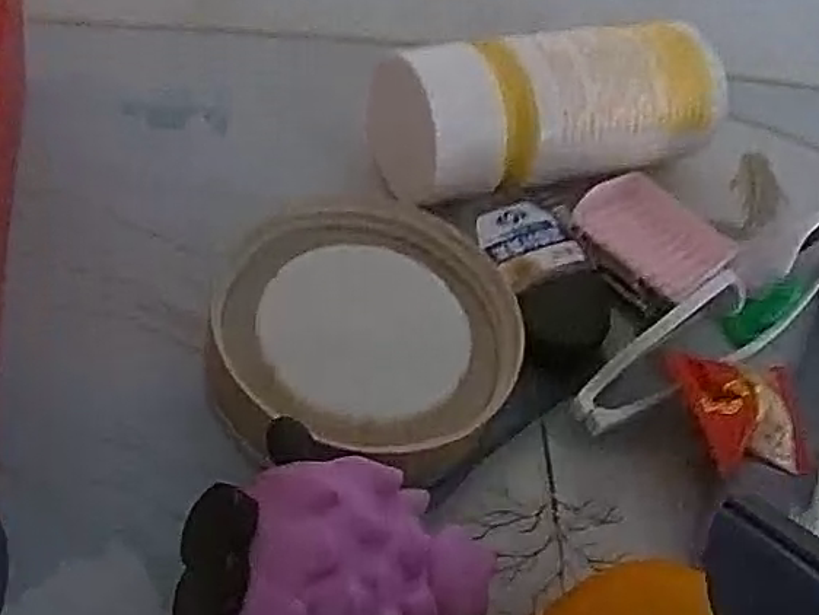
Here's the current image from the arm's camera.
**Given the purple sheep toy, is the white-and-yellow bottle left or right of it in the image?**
right

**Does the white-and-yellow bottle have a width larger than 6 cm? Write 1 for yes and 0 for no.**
0

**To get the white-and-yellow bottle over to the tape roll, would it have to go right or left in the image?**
left

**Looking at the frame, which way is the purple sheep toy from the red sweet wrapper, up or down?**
down

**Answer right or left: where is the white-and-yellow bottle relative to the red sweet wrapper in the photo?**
left

